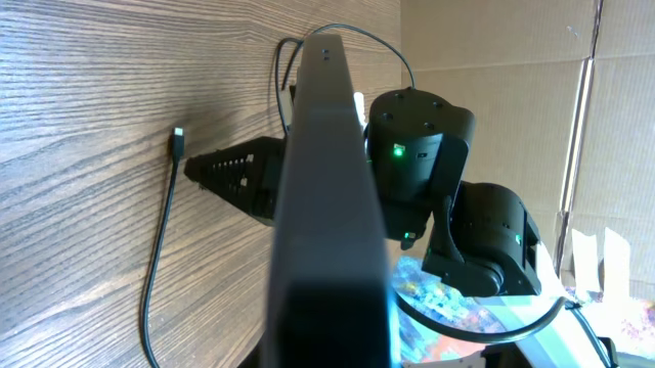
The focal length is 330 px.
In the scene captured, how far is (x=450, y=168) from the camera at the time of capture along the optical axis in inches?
8.71

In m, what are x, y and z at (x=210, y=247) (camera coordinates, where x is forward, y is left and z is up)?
(0.374, 0.133, -0.071)

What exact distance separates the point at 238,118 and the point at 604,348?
46.1 cm

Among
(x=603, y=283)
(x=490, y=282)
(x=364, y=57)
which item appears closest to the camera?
(x=490, y=282)

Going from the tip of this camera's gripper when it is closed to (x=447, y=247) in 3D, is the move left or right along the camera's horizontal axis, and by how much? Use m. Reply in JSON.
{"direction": "right", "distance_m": 0.086}

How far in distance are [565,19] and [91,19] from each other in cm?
90.9

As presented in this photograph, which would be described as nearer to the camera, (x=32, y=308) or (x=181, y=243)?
(x=32, y=308)

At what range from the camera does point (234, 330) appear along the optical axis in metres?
0.419

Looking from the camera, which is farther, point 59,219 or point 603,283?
point 603,283

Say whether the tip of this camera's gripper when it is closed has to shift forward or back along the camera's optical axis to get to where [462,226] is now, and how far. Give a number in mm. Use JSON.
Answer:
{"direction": "forward", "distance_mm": 151}

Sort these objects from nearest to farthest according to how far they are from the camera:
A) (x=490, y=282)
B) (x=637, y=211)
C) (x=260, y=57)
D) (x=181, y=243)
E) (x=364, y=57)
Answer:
(x=490, y=282)
(x=181, y=243)
(x=260, y=57)
(x=364, y=57)
(x=637, y=211)

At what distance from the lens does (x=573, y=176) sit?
32.67 inches

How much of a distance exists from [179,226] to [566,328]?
1.210ft

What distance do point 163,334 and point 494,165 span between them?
875 millimetres

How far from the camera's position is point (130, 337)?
0.298 metres

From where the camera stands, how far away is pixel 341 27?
1.993 ft

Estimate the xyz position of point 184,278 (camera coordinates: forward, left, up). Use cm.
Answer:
(34.6, 15.0, -9.8)

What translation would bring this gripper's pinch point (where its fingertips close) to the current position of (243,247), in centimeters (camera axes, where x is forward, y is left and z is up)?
(32.8, 10.8, -4.7)

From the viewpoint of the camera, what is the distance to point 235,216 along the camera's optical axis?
0.407m

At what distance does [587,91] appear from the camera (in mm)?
768

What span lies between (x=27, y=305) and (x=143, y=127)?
0.514 feet

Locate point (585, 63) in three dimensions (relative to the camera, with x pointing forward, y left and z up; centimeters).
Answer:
(75.4, -58.9, 27.7)

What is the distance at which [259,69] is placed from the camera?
42.3 cm

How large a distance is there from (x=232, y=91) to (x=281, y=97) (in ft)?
0.306

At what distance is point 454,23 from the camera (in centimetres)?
85.5

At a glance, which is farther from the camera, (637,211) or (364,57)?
(637,211)

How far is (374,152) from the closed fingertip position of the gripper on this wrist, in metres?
0.149
